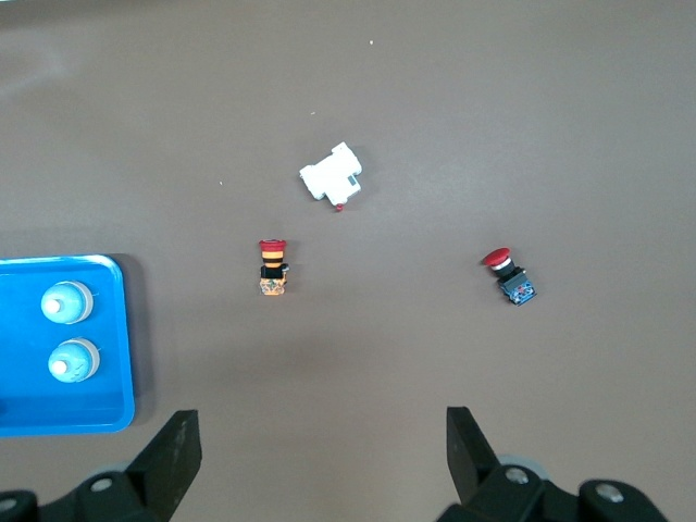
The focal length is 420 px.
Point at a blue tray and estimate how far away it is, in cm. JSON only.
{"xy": [39, 405], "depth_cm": 64.5}
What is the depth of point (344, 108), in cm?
59.8
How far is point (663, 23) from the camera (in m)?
0.573
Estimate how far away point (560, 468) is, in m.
0.627
